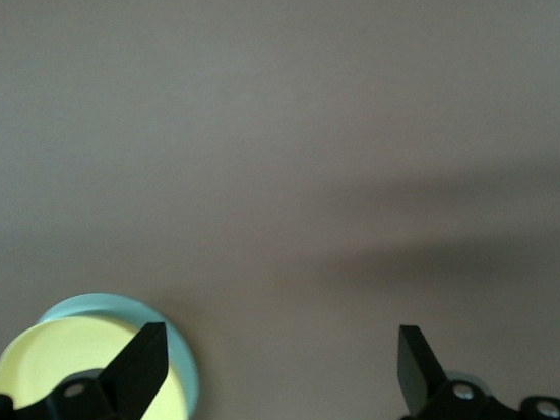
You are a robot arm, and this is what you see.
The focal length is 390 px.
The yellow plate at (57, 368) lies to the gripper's left.
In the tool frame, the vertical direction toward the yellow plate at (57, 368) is down.
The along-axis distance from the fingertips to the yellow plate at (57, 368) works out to 20.0 cm.
